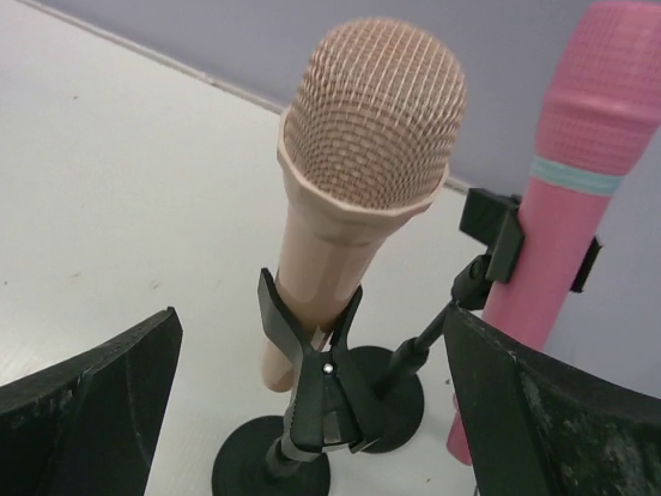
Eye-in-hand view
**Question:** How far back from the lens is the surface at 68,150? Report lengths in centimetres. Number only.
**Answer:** 59.4

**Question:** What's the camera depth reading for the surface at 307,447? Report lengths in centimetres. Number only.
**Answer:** 17.4

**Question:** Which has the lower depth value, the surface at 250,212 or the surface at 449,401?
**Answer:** surface at 449,401

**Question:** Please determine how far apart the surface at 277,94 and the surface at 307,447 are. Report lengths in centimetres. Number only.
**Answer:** 61.3

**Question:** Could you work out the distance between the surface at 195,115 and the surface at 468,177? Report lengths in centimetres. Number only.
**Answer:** 40.2

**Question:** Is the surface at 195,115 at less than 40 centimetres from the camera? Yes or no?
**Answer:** no

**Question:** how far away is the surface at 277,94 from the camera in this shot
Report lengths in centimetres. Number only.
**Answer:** 70.2

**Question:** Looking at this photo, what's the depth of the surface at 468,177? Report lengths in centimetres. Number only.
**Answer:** 68.9

